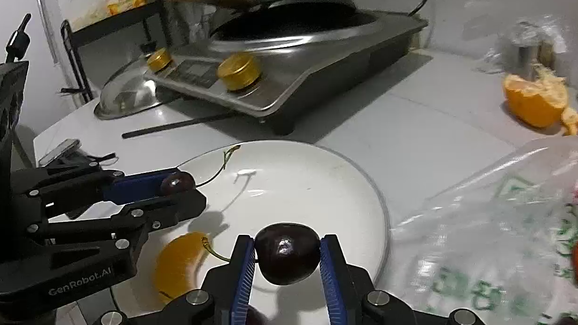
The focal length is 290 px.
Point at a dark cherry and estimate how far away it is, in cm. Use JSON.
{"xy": [286, 248], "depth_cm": 11.2}
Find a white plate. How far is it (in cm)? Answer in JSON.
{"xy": [273, 180], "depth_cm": 23.5}
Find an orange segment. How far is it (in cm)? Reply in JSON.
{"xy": [179, 261], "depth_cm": 16.8}
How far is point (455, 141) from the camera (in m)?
0.26
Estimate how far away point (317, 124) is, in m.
0.32
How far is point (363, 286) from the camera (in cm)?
8.5
